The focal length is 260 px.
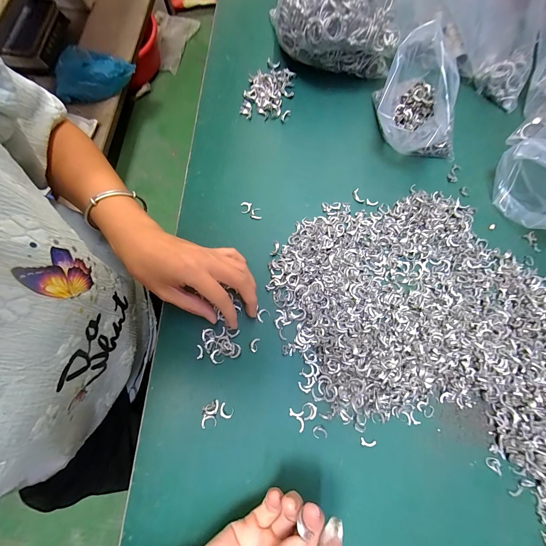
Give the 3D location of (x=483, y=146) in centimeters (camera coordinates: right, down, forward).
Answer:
(28.1, -16.9, 35.0)

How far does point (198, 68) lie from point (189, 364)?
58.33 inches

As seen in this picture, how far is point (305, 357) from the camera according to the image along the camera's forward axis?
0.275 metres

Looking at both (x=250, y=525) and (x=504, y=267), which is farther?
(x=504, y=267)

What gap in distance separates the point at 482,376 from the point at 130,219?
0.383 m

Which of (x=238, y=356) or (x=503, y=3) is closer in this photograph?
(x=238, y=356)

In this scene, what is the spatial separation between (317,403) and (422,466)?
0.374ft

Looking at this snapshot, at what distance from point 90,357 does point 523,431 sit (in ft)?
1.341

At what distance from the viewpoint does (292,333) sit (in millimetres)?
282

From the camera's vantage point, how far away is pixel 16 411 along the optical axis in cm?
16.0

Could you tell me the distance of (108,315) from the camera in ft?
0.811

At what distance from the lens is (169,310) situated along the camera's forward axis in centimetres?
28.4

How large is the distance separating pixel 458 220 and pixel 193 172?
33.3cm

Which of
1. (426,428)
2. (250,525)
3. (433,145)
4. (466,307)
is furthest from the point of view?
(433,145)

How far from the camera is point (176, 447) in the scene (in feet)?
0.833

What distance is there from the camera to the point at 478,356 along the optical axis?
259 millimetres

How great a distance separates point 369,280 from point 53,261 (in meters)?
0.285

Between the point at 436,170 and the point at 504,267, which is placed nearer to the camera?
the point at 504,267

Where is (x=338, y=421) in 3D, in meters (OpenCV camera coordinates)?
(0.064, 0.147, 0.259)

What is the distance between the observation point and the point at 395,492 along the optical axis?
0.246 m

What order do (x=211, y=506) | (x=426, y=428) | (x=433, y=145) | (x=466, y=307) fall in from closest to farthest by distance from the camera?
1. (x=211, y=506)
2. (x=426, y=428)
3. (x=466, y=307)
4. (x=433, y=145)

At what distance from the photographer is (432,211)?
31.6 cm

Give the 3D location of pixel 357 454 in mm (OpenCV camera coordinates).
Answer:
(82, 177, 254)
